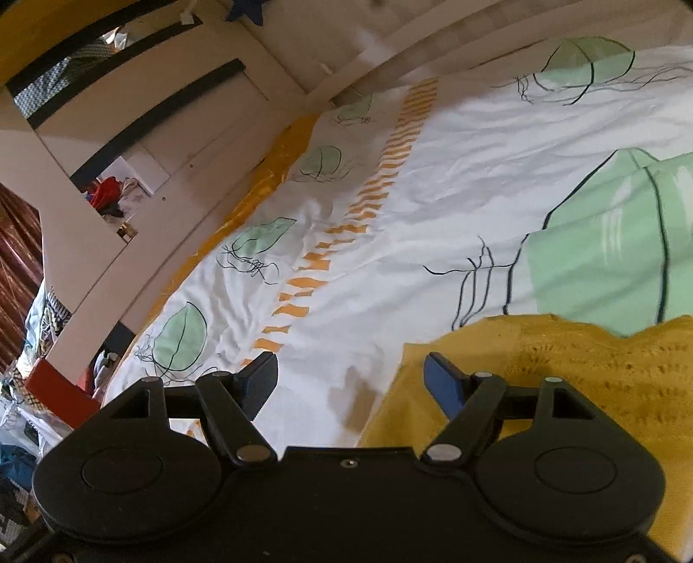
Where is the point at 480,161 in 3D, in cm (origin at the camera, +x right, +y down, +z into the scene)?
(18.0, -17.3, 40.3)

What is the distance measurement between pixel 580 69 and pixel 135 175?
111.6 cm

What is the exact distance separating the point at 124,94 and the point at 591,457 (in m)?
1.16

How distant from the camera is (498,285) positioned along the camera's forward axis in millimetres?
245

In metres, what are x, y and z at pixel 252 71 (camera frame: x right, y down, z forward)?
(-0.369, -0.802, 0.979)

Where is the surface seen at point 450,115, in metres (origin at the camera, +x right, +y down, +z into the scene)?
(0.203, -0.345, 0.574)

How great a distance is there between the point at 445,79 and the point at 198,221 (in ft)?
2.60

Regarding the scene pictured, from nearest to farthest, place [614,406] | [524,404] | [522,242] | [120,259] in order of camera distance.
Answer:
1. [524,404]
2. [614,406]
3. [522,242]
4. [120,259]

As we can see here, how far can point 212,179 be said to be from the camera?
888mm

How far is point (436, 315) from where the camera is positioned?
0.27 m

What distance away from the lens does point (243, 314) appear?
54.2 cm

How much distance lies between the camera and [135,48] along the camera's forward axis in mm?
660

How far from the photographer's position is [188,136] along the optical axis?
853 mm

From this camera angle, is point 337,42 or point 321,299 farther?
point 337,42

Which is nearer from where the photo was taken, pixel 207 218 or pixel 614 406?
pixel 614 406

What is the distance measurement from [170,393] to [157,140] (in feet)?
3.27

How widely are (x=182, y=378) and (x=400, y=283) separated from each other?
0.40 metres

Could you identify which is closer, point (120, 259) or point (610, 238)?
point (610, 238)

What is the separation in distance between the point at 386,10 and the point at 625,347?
106.9cm

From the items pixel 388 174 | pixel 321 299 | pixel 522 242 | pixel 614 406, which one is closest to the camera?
pixel 614 406

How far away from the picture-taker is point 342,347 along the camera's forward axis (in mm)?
318

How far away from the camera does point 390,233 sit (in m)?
0.41

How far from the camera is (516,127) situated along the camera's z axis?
1.301 ft
